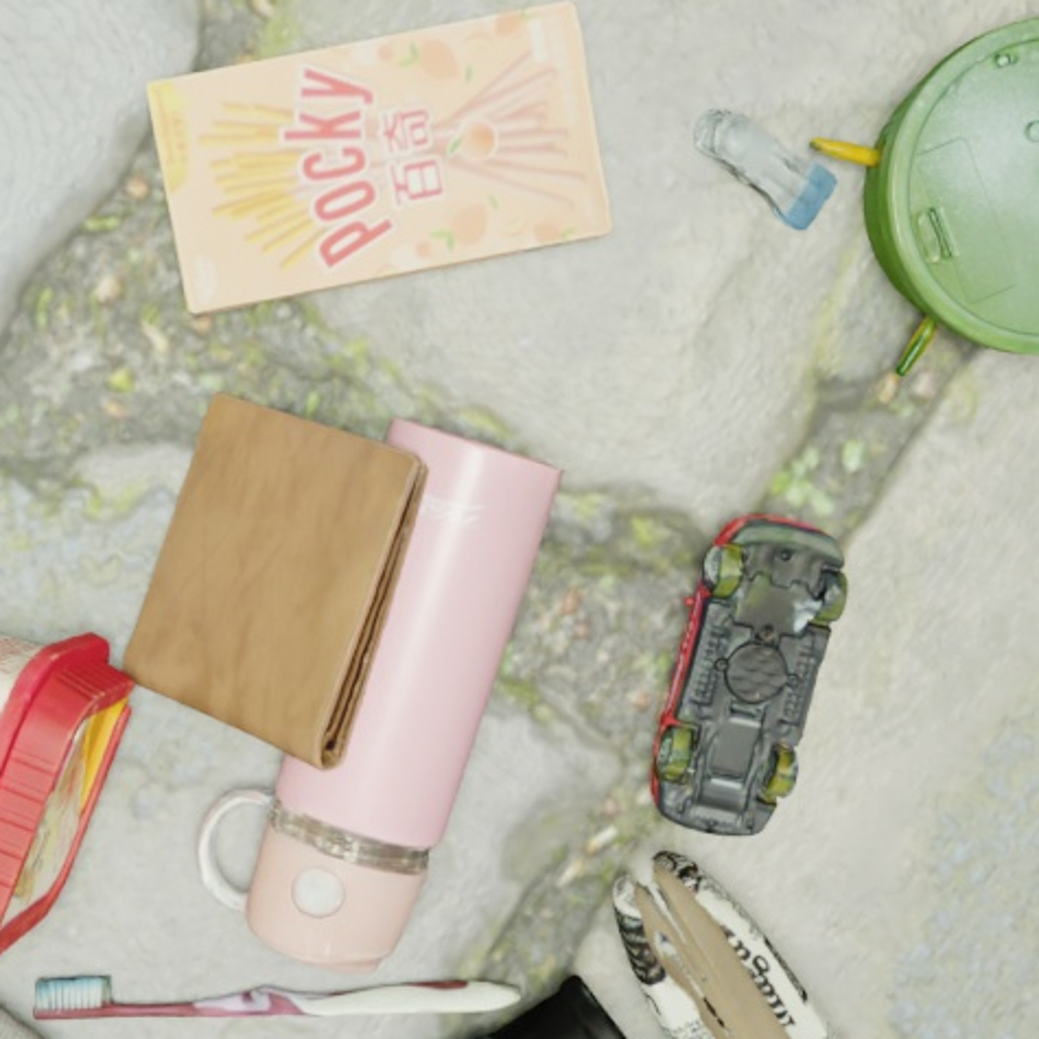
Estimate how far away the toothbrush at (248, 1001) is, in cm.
77.2
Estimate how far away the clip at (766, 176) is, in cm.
73.3
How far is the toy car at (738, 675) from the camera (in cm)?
74.4
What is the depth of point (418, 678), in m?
0.702
